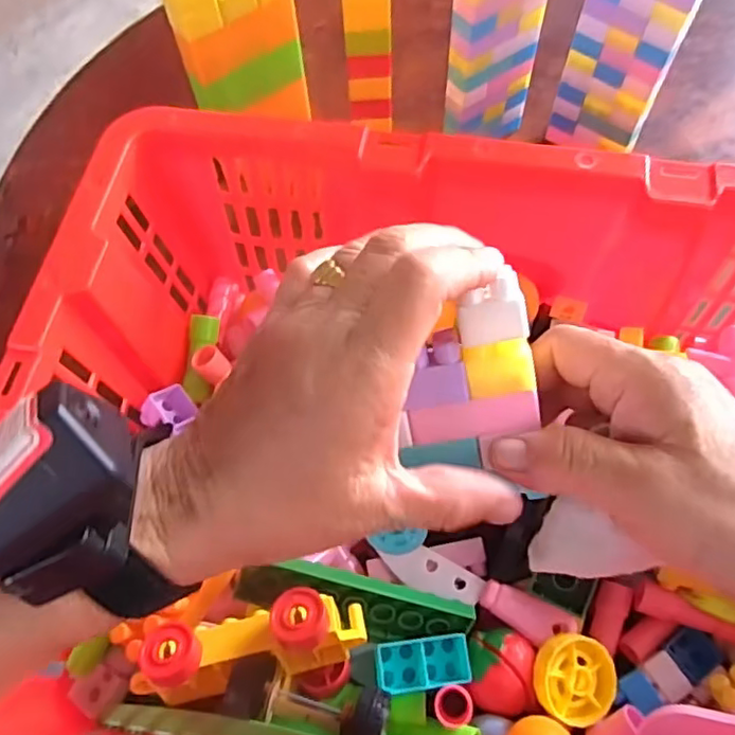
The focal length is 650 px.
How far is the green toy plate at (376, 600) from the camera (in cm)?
34.8
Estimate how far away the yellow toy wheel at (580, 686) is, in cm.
35.0
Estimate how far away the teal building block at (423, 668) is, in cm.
34.3
